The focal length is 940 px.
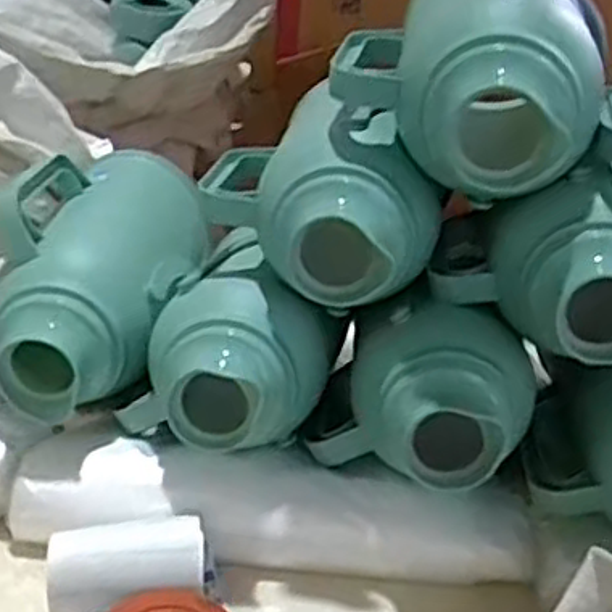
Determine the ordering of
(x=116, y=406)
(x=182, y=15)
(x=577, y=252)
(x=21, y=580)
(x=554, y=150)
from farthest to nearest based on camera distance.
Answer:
(x=182, y=15) > (x=116, y=406) > (x=21, y=580) > (x=577, y=252) > (x=554, y=150)

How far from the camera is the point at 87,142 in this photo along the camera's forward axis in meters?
1.087

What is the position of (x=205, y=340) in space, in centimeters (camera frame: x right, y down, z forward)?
(-7.8, 2.7, 73.7)

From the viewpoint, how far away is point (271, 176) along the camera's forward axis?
734mm

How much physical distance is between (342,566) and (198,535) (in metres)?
0.125

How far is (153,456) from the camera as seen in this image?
776mm

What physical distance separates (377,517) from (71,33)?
128.2 centimetres

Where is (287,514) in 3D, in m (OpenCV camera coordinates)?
(-0.015, 0.169, 0.762)

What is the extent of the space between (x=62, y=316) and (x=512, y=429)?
0.366 meters

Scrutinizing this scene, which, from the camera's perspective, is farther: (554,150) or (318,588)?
(318,588)

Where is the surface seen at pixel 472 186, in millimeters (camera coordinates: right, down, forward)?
(112, -81, 633)

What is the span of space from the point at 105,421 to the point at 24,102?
0.361 meters

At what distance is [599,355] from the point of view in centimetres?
66.7

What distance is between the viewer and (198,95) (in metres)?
1.865

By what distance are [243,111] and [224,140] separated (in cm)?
45.8

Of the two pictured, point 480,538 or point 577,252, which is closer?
point 577,252

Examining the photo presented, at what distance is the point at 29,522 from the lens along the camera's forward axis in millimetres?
746

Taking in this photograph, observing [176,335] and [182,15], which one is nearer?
[176,335]

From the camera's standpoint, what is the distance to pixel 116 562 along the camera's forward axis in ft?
2.268

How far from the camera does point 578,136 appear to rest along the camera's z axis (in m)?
0.642

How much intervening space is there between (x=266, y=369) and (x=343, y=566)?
175 millimetres

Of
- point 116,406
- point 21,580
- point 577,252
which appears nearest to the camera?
point 577,252

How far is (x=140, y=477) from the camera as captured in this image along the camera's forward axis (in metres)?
0.764
